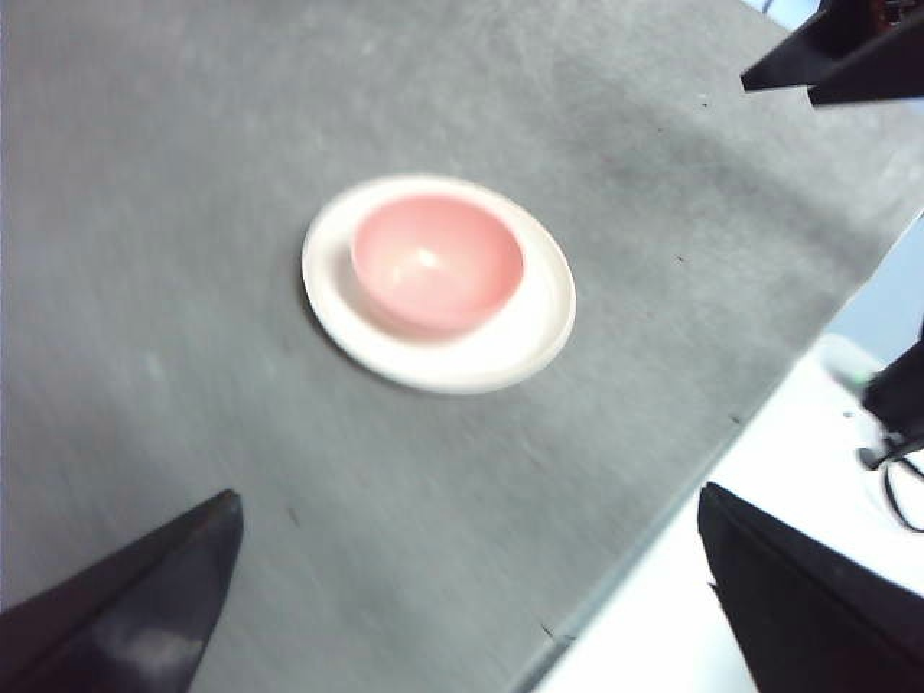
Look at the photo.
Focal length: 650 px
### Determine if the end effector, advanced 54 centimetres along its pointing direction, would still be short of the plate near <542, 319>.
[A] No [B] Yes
[A]

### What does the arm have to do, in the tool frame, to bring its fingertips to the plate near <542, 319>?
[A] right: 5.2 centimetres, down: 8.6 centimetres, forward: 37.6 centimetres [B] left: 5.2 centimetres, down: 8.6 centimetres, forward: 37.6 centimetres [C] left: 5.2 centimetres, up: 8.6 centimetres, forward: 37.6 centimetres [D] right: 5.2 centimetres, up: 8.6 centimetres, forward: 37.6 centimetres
[A]

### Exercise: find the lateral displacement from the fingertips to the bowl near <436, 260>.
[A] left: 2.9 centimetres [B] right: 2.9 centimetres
[A]

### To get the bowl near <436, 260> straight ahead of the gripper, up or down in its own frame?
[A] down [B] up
[A]

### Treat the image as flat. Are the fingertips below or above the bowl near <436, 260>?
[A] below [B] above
[A]

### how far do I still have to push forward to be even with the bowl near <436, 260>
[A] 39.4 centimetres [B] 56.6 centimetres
[A]

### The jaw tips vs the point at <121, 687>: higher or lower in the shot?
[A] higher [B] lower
[A]

